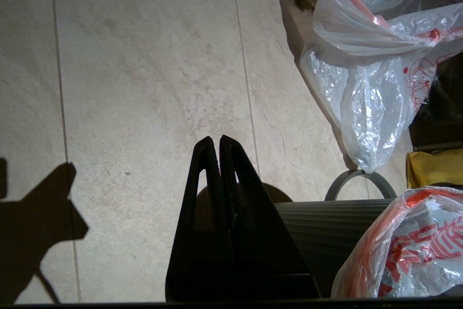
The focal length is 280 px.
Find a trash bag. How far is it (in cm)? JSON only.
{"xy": [372, 56], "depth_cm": 50.1}
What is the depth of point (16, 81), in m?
0.333
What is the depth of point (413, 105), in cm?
57.9
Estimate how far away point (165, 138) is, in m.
0.412
